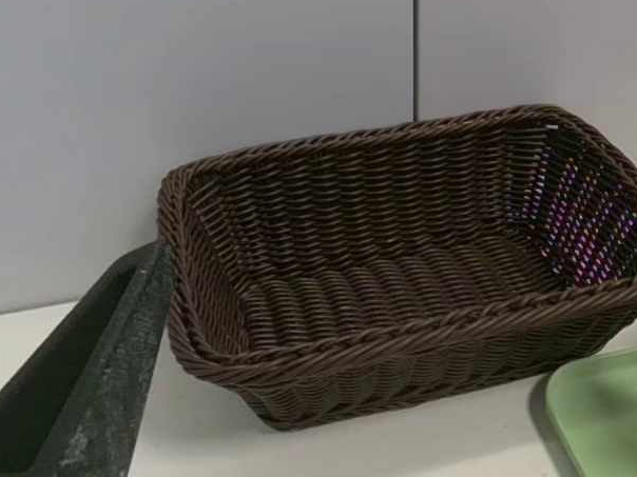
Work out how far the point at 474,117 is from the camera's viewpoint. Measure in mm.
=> 486mm
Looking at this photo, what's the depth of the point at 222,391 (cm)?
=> 44.5cm
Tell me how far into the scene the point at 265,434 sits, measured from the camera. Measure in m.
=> 0.414m
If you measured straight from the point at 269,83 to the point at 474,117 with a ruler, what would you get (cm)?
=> 14.8cm
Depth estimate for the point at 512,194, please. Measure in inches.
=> 20.3in
